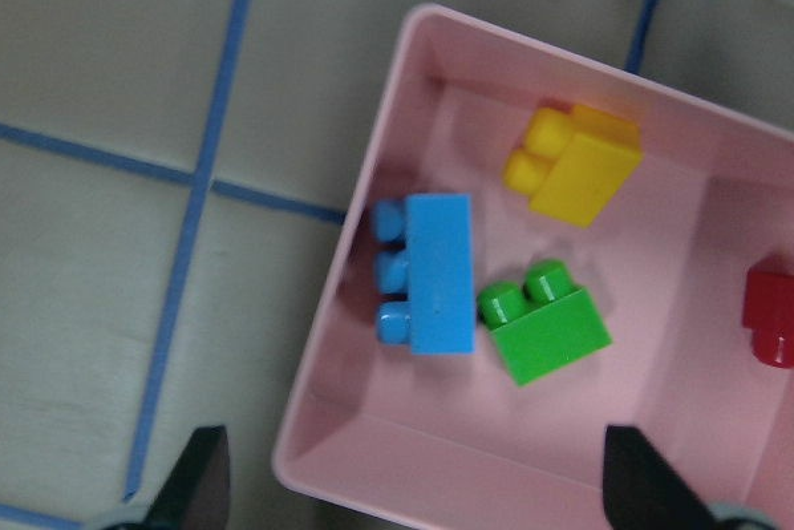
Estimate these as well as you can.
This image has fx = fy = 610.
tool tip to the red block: 34.6 cm
